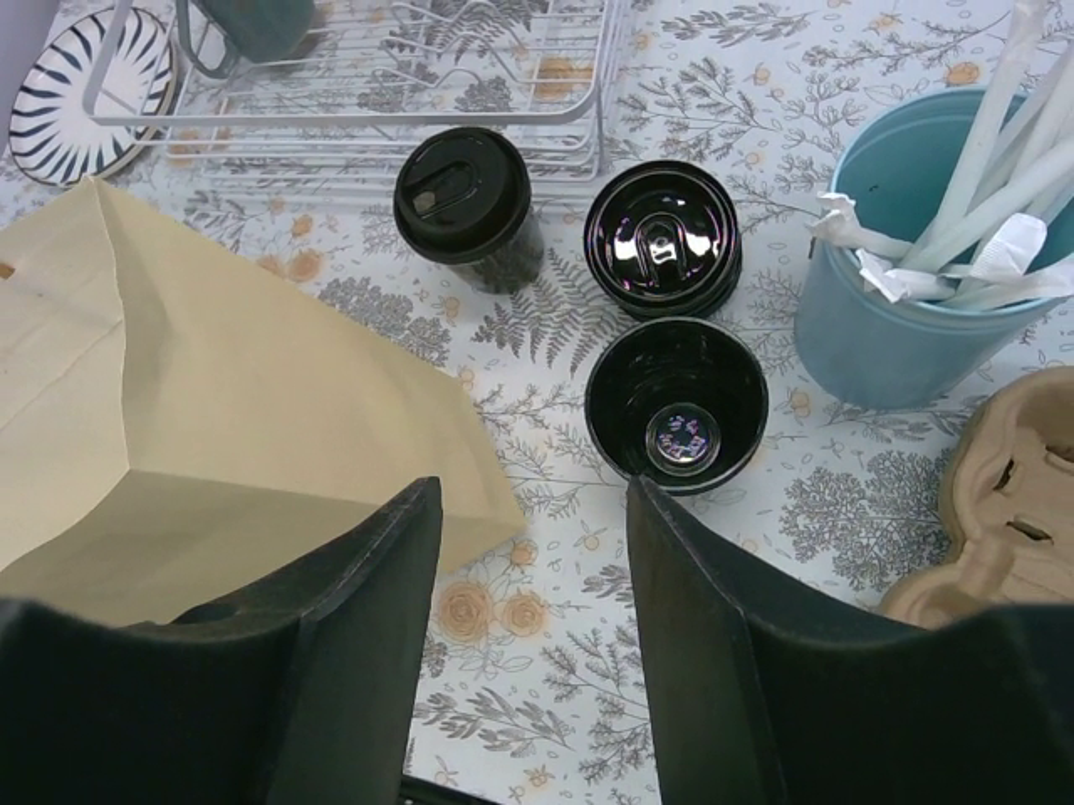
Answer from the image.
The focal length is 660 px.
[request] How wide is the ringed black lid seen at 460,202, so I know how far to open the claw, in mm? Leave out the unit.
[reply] 87
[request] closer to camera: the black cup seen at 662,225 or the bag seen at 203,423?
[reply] bag
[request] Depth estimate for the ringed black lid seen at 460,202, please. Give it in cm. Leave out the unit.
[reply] 39.2
